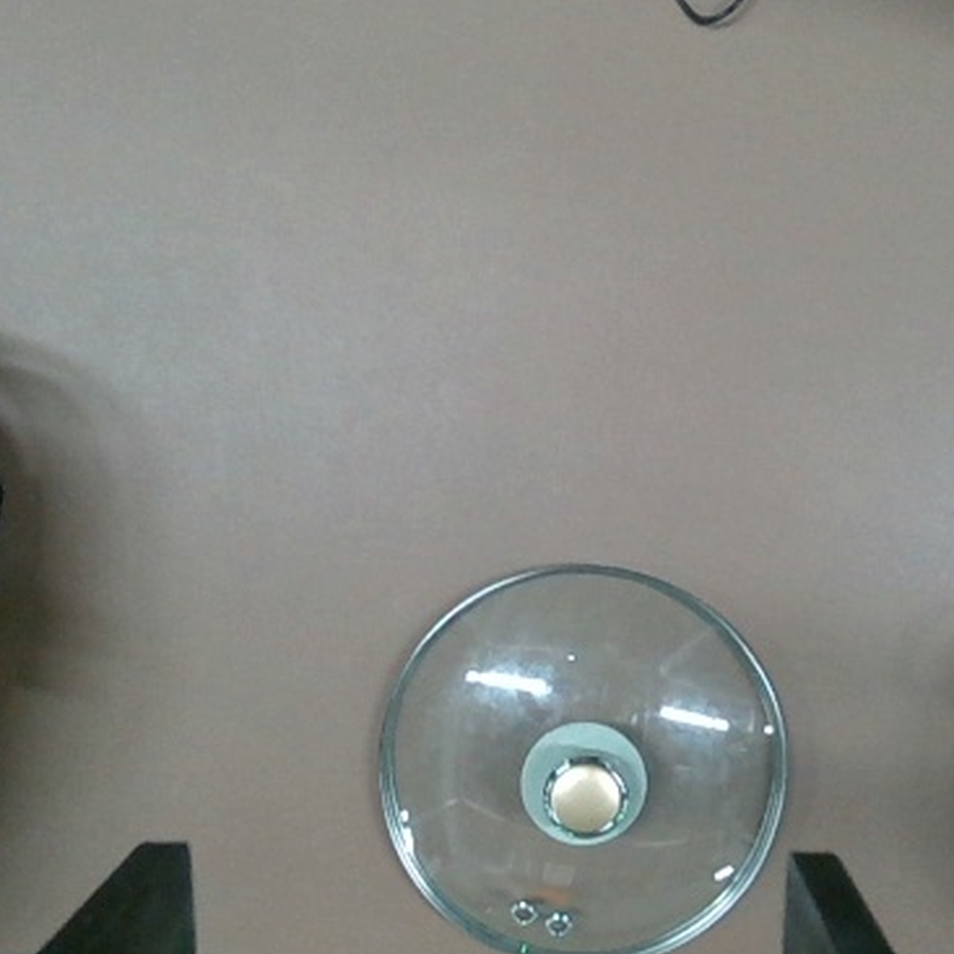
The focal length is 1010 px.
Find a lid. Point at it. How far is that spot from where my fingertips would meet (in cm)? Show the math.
Where the fingertips would meet: at (490, 906), depth ≈ 16.4 cm
Lid: at (583, 760), depth ≈ 54.3 cm
Ahead = object depth - fingertip depth = 54.3 - 16.4 = 37.9 cm
Right of the fingertips ≈ 2.6 cm
Down from the fingertips ≈ 6.4 cm
Straight-line distance = √(ahead² + right² + down²) = √(37.9² + 2.6² + 6.4²) = 38.5 cm
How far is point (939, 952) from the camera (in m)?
0.60
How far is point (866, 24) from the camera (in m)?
0.59
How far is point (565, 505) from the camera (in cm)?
59.7
